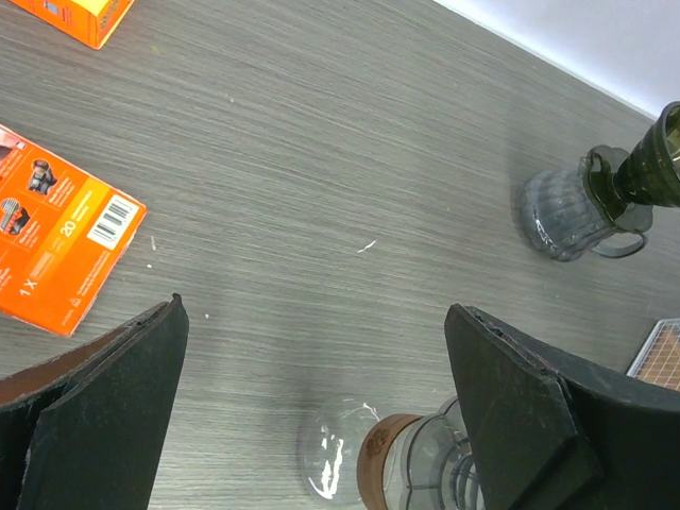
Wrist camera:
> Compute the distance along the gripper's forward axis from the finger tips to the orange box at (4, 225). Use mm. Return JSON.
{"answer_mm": 114}
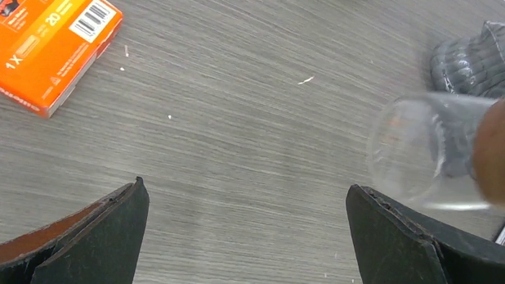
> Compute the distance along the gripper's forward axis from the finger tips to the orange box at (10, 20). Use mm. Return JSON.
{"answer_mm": 146}
